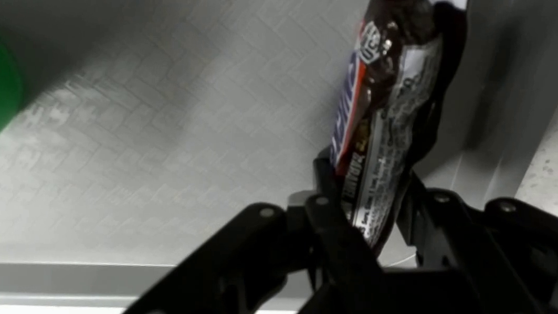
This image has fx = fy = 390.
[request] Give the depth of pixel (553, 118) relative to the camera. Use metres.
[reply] Maybe 0.152 m.
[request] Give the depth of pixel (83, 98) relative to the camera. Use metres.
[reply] Maybe 0.149 m.
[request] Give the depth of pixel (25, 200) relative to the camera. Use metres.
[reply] Maybe 0.187 m.
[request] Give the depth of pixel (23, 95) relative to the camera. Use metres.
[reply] Maybe 0.148 m.
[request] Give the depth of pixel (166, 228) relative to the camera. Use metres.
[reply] Maybe 0.196 m.
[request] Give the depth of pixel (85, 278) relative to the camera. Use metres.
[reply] Maybe 0.216 m.
